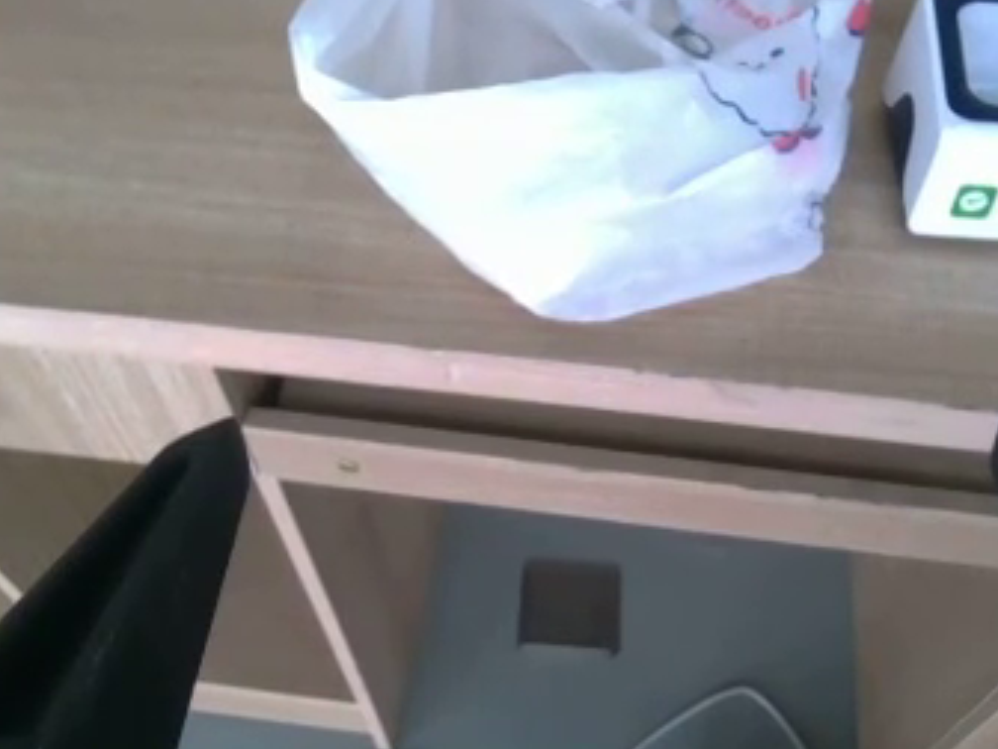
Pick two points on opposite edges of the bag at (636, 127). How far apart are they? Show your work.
Real size ≈ 22.6 cm
Endpoints: (331, 127), (845, 127)
Size in pixels = 845 − 331 = 514 px
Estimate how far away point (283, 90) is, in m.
0.52
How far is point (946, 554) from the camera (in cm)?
53.5
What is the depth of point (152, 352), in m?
0.45
